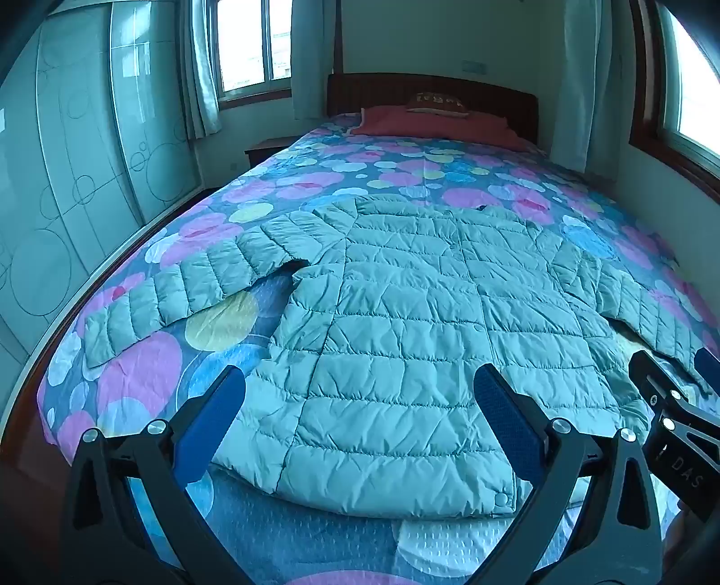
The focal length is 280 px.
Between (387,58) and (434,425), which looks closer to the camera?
(434,425)

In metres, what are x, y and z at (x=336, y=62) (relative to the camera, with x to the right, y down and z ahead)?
(-0.168, -1.589, 1.441)

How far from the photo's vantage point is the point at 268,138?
1.862 metres

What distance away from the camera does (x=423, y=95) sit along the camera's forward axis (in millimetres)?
1262

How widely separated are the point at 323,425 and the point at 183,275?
32.8 cm

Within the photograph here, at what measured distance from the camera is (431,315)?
12.11 inches

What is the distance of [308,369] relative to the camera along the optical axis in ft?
0.860

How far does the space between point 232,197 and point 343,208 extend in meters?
0.349

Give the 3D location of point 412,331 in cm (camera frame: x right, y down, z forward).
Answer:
(5.5, 4.2, 28.8)

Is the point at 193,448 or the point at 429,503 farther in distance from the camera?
the point at 429,503

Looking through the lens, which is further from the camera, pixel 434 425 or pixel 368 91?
pixel 368 91

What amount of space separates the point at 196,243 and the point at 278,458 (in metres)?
0.437

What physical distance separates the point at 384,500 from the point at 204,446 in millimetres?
140

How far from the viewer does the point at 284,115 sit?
1.740 meters

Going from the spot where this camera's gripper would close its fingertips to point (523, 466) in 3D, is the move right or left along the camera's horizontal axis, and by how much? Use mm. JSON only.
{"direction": "right", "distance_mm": 48}

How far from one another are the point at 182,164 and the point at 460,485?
2.648 m

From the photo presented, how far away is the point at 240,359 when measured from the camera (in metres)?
0.283

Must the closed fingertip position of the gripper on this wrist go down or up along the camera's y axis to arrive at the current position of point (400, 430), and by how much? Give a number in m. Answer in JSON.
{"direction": "down", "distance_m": 0.075}

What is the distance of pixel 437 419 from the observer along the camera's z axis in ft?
0.681

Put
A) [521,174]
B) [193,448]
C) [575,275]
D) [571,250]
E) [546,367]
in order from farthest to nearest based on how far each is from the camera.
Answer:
[521,174], [571,250], [575,275], [546,367], [193,448]

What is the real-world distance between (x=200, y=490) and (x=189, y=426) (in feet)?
0.636

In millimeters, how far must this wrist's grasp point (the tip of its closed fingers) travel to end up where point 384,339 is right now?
153

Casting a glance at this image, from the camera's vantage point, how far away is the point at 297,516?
0.522ft

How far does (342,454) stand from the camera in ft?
0.609

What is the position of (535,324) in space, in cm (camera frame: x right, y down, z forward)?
(21.2, 4.0, 28.9)

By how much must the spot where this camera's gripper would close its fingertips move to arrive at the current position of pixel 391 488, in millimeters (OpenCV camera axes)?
(22, 101, 26)

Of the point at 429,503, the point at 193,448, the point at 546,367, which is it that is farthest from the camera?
the point at 546,367
